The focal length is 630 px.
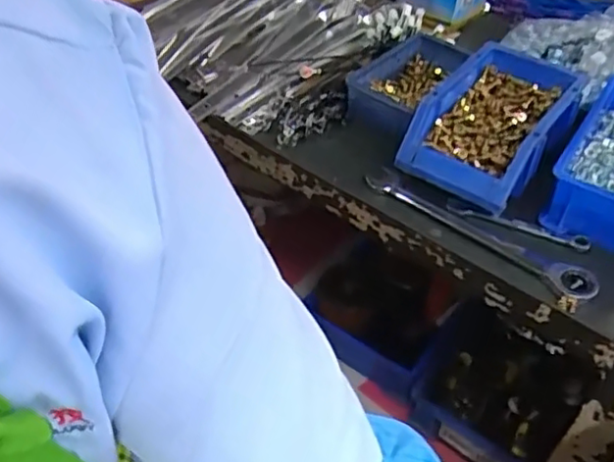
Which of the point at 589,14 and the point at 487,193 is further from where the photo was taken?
the point at 589,14

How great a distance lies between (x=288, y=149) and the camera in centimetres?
67.1

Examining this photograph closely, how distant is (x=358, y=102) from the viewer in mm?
682

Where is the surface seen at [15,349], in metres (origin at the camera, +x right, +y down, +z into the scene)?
(-0.085, 0.035, 0.183)

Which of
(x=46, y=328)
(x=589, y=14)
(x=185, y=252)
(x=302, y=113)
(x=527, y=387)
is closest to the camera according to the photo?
(x=46, y=328)

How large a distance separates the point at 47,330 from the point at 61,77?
0.073 m

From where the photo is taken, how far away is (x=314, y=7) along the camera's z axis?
2.713 feet

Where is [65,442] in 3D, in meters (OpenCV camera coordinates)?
(-0.083, 0.073, 0.216)

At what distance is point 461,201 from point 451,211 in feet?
0.045

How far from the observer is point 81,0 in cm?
20.6

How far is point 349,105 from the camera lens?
69.7 centimetres

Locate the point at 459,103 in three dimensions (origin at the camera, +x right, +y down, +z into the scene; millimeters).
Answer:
(156, -130, 647)

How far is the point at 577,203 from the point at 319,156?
0.260 metres

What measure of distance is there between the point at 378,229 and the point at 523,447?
37.5 cm

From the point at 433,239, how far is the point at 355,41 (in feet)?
1.198

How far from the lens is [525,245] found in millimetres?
576

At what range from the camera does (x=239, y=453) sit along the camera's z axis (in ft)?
0.757

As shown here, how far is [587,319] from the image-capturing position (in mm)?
511

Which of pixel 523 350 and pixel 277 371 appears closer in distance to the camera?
pixel 277 371

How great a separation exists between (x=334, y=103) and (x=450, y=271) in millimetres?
248

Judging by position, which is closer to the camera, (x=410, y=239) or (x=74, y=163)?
(x=74, y=163)

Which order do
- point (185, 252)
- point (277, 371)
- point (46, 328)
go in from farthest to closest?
point (277, 371) → point (185, 252) → point (46, 328)

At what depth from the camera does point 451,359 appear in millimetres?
927
